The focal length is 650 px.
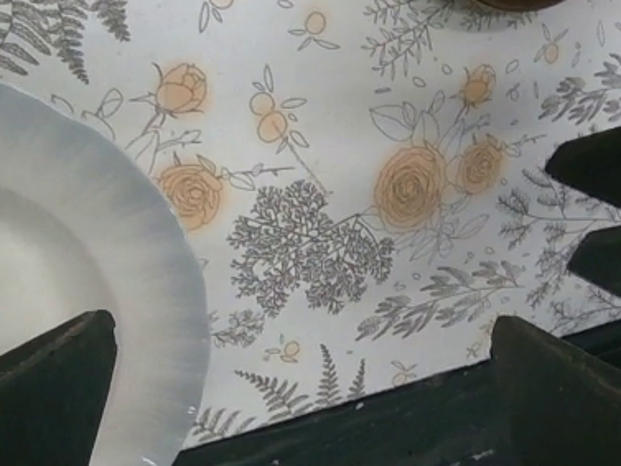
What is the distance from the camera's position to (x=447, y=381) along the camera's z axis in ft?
1.170

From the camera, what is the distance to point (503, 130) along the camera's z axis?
31.3cm

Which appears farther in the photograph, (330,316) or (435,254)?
(435,254)

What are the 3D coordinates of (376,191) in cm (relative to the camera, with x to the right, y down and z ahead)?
(2.9, -1.8, 28.6)

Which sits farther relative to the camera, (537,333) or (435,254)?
(435,254)

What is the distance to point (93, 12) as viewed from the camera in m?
0.206

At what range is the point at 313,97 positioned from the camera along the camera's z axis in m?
0.255

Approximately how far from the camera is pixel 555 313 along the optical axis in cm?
38.4

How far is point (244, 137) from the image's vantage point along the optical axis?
0.808 ft

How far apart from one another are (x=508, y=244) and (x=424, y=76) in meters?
0.111

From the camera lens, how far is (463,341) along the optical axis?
1.147 feet

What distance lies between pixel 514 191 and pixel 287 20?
0.156m

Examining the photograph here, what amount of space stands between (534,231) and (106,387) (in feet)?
0.875

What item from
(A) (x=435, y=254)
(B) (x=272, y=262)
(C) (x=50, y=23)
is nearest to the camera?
(C) (x=50, y=23)

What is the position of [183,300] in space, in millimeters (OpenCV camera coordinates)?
(-42, 22, 213)

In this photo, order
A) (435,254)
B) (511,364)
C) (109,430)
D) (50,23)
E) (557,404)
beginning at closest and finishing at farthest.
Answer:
1. (557,404)
2. (511,364)
3. (50,23)
4. (109,430)
5. (435,254)

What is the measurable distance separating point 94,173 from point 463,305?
0.216 m

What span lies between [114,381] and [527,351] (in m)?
0.145

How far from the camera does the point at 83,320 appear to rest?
133 mm

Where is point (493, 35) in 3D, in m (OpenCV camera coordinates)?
(0.082, -0.088, 0.290)

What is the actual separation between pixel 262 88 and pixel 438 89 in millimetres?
86

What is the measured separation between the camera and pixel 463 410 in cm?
37.2

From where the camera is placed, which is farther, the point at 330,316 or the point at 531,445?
the point at 330,316
